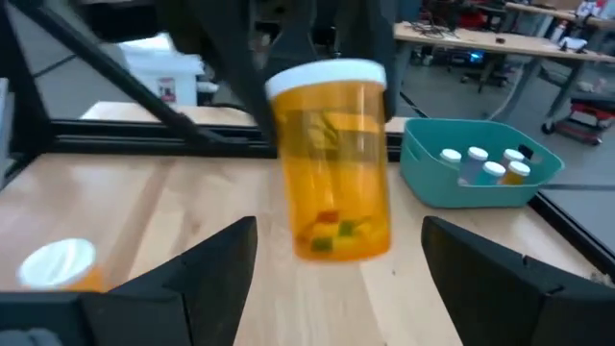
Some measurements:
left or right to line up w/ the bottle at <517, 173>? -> Right.
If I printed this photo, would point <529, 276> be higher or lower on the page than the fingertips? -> Lower.
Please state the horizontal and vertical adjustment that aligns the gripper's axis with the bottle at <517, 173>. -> Right by 28.3 cm; down by 9.4 cm.
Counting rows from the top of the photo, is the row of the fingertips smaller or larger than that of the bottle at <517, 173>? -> Larger.
